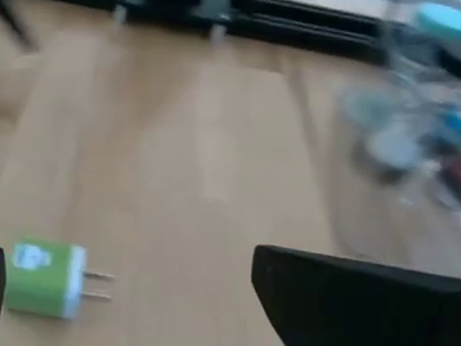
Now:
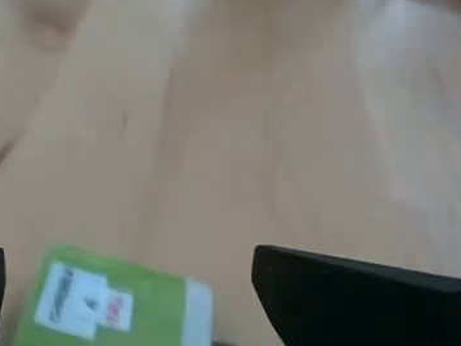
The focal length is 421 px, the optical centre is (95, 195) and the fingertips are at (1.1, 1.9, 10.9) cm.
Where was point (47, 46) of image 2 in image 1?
[3, 130]
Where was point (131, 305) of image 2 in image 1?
[51, 256]
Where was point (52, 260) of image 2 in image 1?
[17, 242]
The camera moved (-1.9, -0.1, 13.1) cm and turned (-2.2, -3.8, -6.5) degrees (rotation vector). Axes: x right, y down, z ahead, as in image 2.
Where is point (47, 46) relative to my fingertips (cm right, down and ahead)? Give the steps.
In image 1: (3, 130)
Lens distortion: small
Corrected for the turn = (3, 130) rotated by (2.2, 3.8, 6.5) degrees = (40, 106)
Shift in y = 106 - 46 = 60 px
Pixels from centre = 106 - 195 = -89 px
Depth = (focal length * move down - pixels from centre * move ahead) / shift = (421 * (-0.1) - (-89) * 13.1) / 60 = (-42.1 - (-1165.9)) / 60 = 1123.8 / 60 = 18.7 cm
Right of the camera = (x - centre x) * depth / focal length = (47 - 95) * 18.7 / 421 = -2.1 cm
Down from the camera = (y - centre y) * depth / focal length = (46 - 195) * 18.7 / 421 = -6.6 cm
From the fingertips = (right, down, depth) - fingertips = (-2.1, -6.6, 18.7) - (1.1, 1.9, 10.9) = (-3.2, -8.5, 7.8) cm
Between the fingers? no
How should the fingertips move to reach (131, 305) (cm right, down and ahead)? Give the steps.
In image 1: (51, 256)
Lens distortion: small
Corrected for the turn = (51, 256) rotated by (2.2, 3.8, 6.5) degrees = (74, 236)
Shift in y = 236 - 305 = -69 px
Pixels from centre = 236 - 195 = 41 px
Depth = (focal length * move down - pixels from centre * move ahead) / shift = (421 * (-0.1) - 41 * 13.1) / (-69) = (-42.1 - 537.1) / (-69) = -579.2 / (-69) = 8.4 cm
Right of the camera = (x - centre x) * depth / focal length = (131 - 95) * 8.4 / 421 = 0.7 cm
Down from the camera = (y - centre y) * depth / focal length = (305 - 195) * 8.4 / 421 = 2.2 cm
From the fingertips = (right, down, depth) - fingertips = (0.7, 2.2, 8.4) - (1.1, 1.9, 10.9) = (-0.4, 0.3, -2.5) cm
Between the fingers? yes
